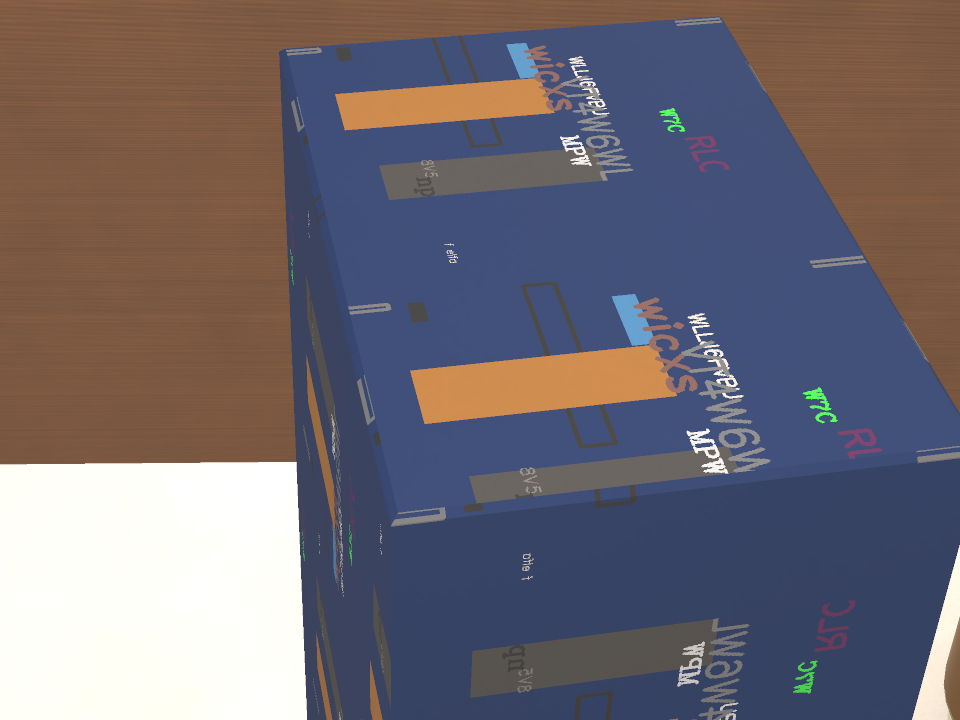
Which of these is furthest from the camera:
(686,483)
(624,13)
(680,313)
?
(624,13)

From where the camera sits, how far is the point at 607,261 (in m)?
0.212

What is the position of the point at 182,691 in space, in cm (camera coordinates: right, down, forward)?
(-6.2, 6.9, 39.0)

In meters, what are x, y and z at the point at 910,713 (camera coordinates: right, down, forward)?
(0.049, 0.040, 0.215)

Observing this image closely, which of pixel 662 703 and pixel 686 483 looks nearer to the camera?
pixel 686 483

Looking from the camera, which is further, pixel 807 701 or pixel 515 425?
pixel 807 701

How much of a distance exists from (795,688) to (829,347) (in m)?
0.038

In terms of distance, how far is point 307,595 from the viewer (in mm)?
299

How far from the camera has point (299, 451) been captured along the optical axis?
284mm

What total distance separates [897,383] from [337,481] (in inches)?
2.75

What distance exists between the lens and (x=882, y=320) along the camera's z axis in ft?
0.672

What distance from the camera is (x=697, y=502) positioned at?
18.6 centimetres

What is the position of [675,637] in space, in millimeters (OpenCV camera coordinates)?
(21, 29, 198)

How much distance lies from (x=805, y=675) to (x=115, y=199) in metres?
0.619

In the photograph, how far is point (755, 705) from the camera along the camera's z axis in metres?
0.208

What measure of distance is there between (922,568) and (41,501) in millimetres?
276

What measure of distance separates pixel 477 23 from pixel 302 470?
485mm

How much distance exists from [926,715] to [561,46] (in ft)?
0.662

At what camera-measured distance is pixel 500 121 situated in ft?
0.766

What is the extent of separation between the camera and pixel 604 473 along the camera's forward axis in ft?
0.606

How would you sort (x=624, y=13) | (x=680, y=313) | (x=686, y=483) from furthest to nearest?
(x=624, y=13) → (x=680, y=313) → (x=686, y=483)

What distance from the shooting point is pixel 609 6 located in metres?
0.740

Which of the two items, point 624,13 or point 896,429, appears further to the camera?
point 624,13
